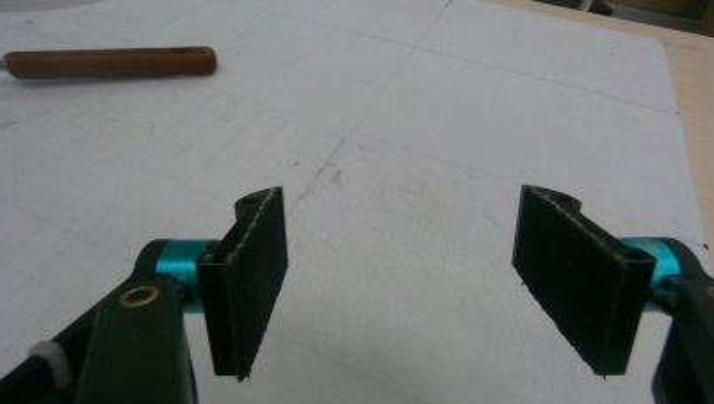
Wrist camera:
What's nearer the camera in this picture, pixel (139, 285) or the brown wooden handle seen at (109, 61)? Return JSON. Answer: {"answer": "pixel (139, 285)"}
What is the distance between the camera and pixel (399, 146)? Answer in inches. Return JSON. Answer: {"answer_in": 9.1}
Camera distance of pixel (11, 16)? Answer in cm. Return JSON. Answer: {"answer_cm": 32.0}
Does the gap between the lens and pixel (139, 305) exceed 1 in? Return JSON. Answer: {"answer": true}
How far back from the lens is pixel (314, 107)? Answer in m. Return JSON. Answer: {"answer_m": 0.253}
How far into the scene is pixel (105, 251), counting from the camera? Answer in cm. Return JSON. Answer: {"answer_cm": 17.4}
